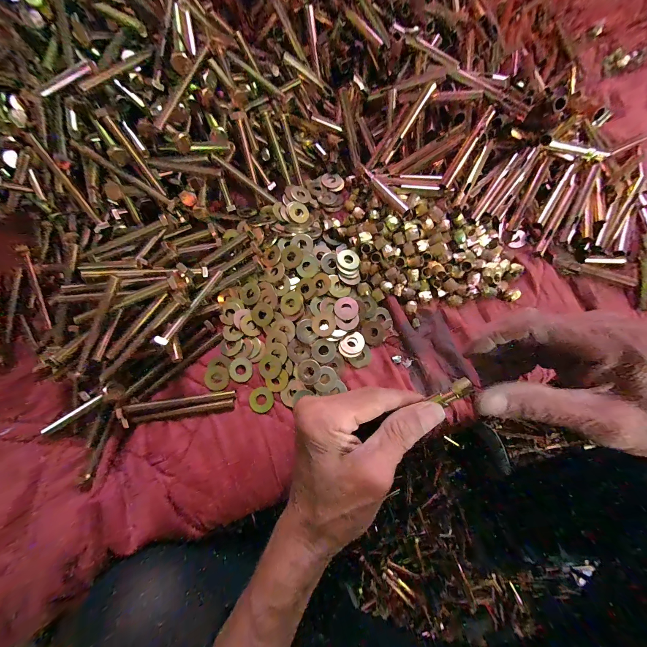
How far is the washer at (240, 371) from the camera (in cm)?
29.2
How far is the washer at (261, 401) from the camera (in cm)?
28.4
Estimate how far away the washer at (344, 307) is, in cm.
29.5
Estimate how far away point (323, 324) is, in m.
0.290
